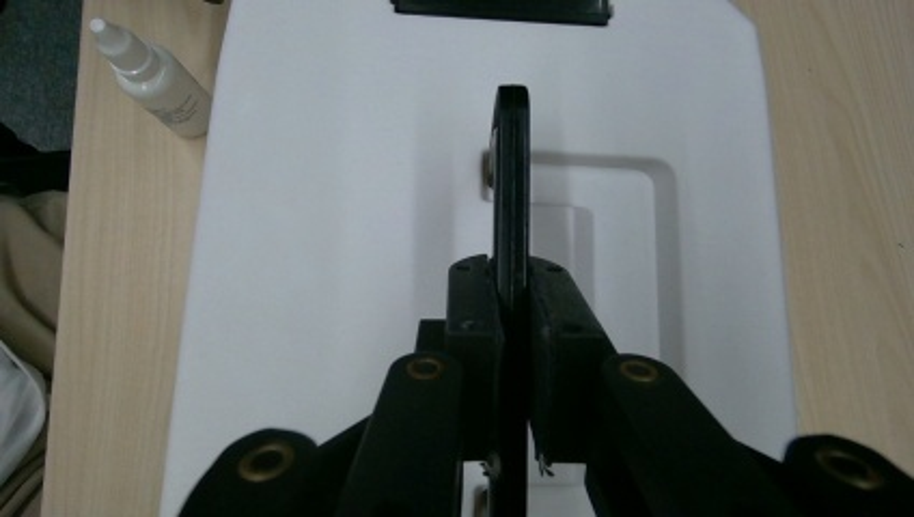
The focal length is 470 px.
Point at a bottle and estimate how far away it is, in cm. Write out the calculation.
Pixel: (156, 80)
Edges: (129, 95), (171, 54)
Apparent size = sqrt((171 - 129)**2 + (95 - 54)**2) = 59 px
True size ~ 2.9 cm
Distance = focal length * true size / apparent size = 470 * 2.9 / 59 = 23.1 cm
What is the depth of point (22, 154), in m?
0.471
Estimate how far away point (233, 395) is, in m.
0.124
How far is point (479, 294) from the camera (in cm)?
9.1
